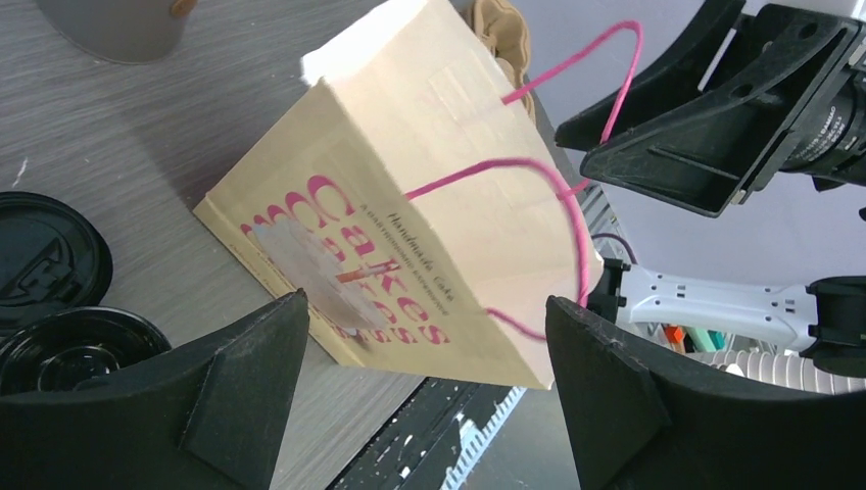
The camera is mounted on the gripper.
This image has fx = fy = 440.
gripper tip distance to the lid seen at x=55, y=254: 29.1 cm.
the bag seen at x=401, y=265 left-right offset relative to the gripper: Left: 1.6 cm.
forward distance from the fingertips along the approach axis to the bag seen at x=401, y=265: 7.8 cm.
